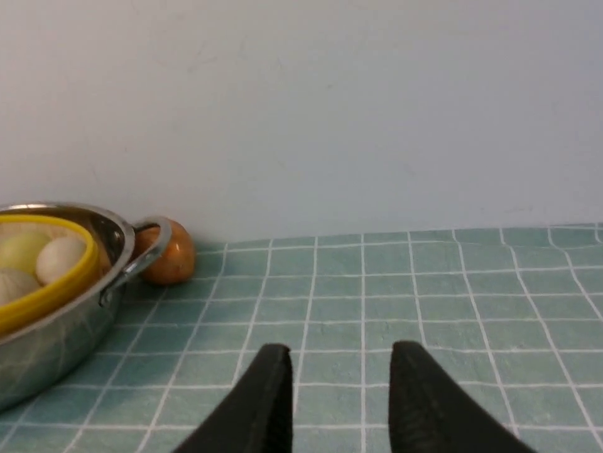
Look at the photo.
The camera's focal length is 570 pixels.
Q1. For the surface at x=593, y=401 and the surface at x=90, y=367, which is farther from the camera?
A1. The surface at x=90, y=367

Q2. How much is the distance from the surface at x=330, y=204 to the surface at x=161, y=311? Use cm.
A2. 20.0 cm

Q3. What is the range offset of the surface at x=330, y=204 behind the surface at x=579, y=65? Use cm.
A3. 9.0 cm

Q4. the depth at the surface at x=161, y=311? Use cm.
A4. 51.3 cm

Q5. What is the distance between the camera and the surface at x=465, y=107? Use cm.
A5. 52.9 cm

